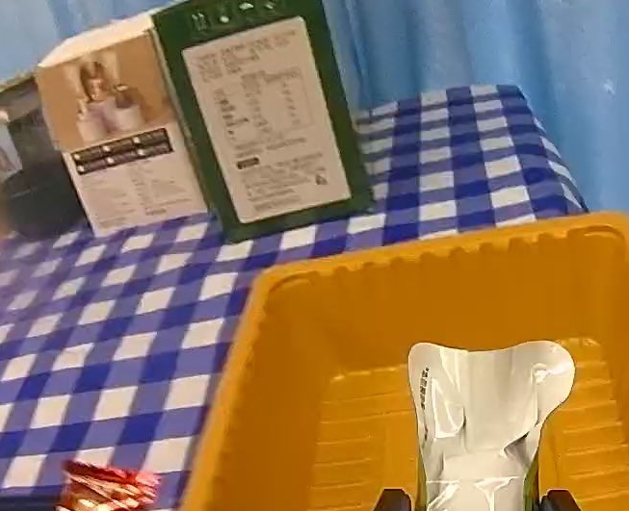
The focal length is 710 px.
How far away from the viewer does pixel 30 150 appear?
0.75 metres

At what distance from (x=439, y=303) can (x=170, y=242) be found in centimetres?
31.5

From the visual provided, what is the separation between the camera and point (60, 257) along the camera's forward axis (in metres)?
0.70

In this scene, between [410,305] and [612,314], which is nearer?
[612,314]

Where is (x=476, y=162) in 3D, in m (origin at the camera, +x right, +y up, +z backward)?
(0.134, 0.080, -0.599)

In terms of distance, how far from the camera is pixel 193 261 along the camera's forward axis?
59.1cm

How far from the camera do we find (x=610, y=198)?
0.83 m

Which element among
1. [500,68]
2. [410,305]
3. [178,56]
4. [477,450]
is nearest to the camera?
[477,450]

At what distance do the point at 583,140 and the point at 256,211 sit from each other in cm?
43.9

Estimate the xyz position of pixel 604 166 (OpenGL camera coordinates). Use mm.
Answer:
(340, 112, -812)

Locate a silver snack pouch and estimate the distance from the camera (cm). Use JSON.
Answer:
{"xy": [483, 469], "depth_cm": 13.2}

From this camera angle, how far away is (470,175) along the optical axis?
58.3 centimetres

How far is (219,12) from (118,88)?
6.42 inches

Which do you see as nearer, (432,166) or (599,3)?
(432,166)

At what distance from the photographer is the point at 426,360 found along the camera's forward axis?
0.15 metres

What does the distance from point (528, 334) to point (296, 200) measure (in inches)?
9.68

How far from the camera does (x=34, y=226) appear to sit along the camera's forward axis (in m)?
0.75

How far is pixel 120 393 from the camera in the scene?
0.47 meters
